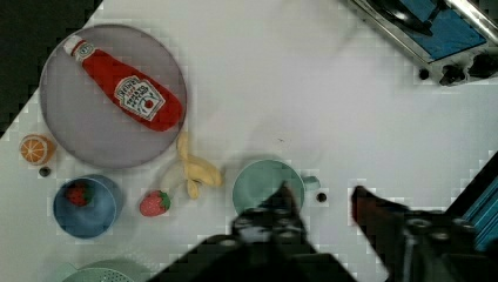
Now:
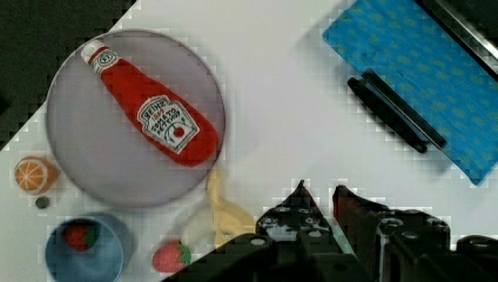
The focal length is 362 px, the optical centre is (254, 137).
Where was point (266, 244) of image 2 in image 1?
on the gripper
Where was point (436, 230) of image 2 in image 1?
on the gripper
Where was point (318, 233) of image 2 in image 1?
on the gripper
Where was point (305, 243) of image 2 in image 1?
on the gripper
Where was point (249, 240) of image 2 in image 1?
on the gripper
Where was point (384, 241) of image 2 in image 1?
on the gripper
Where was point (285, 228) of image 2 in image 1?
on the gripper
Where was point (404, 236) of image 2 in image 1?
on the gripper
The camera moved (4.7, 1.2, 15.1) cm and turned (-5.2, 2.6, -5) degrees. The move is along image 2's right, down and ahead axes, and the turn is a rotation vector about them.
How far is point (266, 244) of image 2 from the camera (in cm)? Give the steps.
In image 1: it moves with the camera, so can't triangulate
Depth by eye ~ 10.8 cm
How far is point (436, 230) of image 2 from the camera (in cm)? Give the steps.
In image 1: it moves with the camera, so can't triangulate
Depth by eye ~ 12.2 cm
